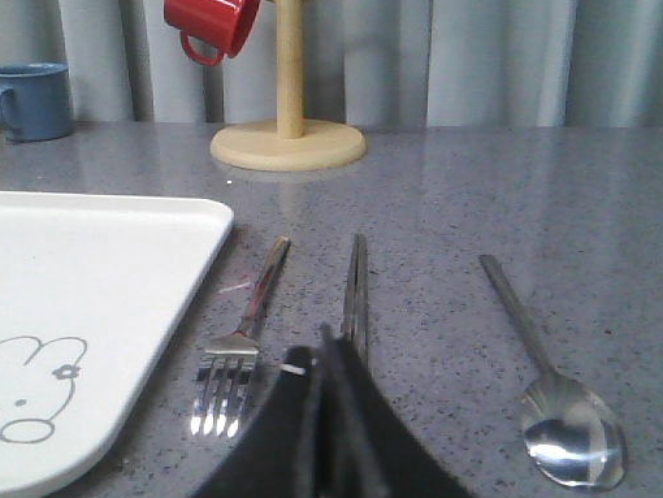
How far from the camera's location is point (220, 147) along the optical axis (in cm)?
57.2

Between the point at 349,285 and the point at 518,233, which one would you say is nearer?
the point at 349,285

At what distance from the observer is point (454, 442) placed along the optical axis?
24.9 cm

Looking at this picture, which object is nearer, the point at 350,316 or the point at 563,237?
the point at 350,316

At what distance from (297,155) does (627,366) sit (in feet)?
1.082

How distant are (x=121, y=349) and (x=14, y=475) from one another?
7.9cm

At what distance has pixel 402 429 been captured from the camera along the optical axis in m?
0.085

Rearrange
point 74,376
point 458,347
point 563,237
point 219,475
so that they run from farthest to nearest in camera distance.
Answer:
point 563,237
point 458,347
point 74,376
point 219,475

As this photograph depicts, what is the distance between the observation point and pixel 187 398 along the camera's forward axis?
269mm

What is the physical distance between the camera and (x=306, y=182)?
0.515 meters

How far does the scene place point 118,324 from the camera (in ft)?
1.039

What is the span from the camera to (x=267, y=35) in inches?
25.39

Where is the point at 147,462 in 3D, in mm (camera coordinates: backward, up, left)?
(-236, -77, 67)

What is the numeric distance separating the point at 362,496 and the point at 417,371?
0.222m

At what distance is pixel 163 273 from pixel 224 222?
0.068m

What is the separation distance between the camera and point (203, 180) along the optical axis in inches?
20.48

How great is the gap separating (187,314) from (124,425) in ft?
0.278

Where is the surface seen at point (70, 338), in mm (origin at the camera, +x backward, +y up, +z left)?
(-305, -43, 124)

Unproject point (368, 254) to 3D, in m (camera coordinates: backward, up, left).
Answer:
(-0.395, -0.003, -0.023)

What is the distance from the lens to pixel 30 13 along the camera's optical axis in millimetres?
679

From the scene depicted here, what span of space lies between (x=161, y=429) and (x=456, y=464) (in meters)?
0.112

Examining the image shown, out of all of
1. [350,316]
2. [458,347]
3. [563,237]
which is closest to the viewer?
[458,347]
